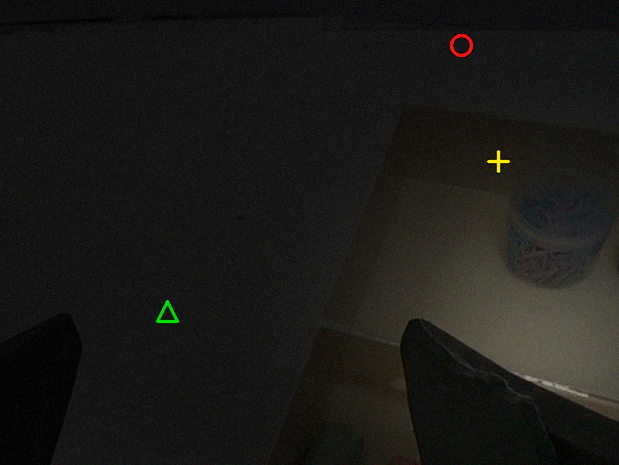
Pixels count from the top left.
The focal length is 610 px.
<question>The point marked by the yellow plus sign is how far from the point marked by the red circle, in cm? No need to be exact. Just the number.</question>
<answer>16</answer>
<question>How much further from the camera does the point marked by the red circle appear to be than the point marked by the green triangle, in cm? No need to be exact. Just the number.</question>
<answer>11</answer>
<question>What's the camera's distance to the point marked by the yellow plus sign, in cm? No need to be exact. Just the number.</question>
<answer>42</answer>
